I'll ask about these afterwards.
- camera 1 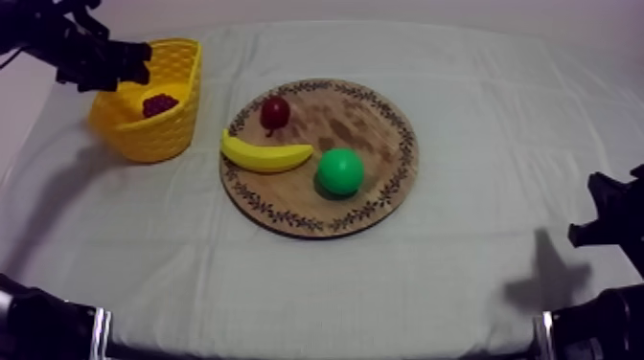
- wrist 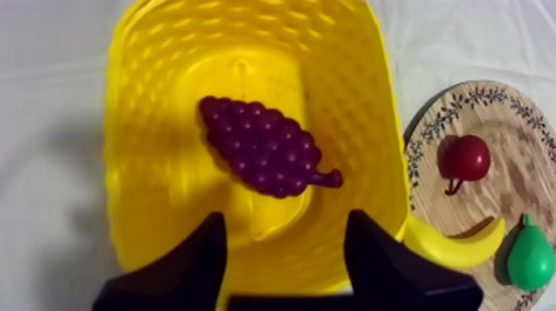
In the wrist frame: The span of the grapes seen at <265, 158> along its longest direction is 117mm.
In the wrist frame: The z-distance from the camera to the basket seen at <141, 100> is 231mm.
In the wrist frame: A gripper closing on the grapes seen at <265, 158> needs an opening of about 66mm.
